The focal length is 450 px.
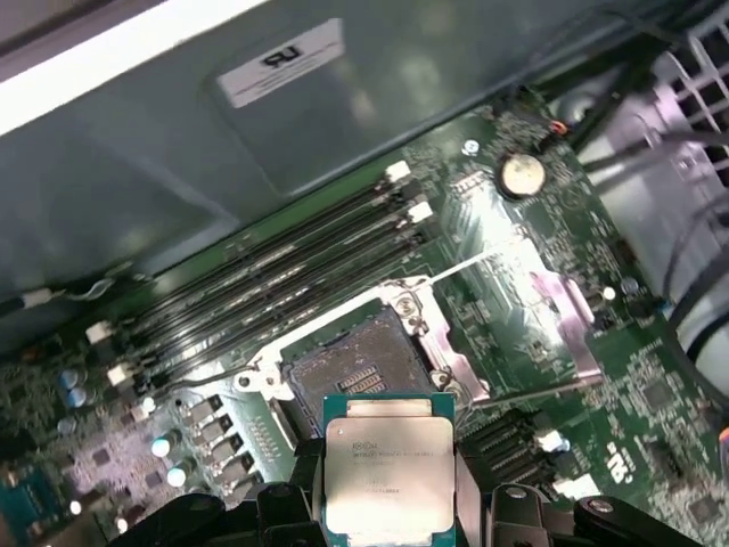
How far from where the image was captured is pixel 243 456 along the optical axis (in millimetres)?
205

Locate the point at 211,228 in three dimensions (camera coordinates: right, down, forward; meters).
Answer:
(-0.065, -0.021, 0.195)

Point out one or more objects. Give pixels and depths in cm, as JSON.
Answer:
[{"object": "open socket", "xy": [354, 367], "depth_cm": 20.8}, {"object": "cpu", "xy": [390, 460], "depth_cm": 14.9}]

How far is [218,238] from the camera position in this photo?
21.2 centimetres

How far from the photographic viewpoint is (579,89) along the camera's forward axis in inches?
9.25

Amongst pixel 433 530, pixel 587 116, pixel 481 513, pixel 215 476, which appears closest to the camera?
pixel 481 513

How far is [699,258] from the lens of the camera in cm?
23.0

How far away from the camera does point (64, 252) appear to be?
0.142 m

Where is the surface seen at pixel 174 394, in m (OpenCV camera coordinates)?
(-0.087, 0.054, 0.209)

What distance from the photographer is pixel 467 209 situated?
21.6cm

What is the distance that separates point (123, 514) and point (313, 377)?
108 millimetres

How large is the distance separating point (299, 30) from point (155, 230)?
0.102m

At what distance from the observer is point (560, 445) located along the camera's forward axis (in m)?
0.202

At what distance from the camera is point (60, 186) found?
10.3cm

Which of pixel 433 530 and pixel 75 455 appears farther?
pixel 75 455

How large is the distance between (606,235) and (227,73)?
192mm

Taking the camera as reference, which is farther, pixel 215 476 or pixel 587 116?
pixel 587 116

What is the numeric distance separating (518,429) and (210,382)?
5.66 inches
